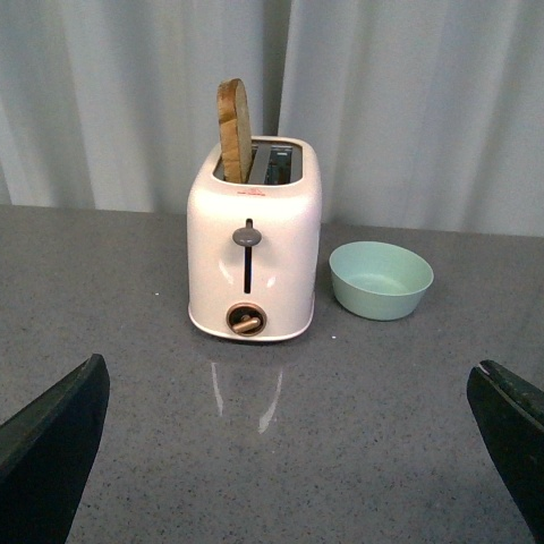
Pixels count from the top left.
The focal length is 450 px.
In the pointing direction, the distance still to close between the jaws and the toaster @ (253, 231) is 27.1 cm.
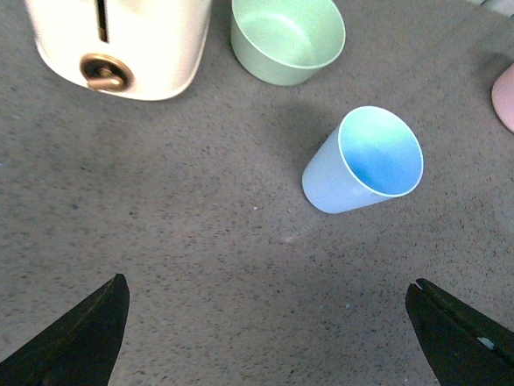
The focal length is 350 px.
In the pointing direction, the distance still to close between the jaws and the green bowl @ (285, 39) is 35.5 cm.
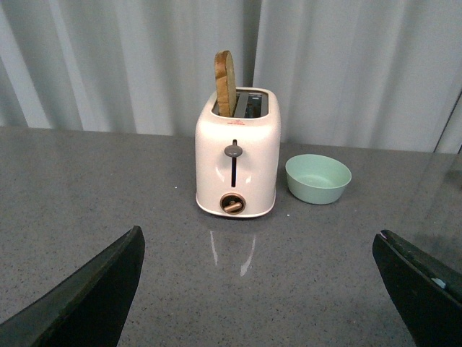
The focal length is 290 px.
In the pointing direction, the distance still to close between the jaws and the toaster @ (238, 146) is 27.9 cm.
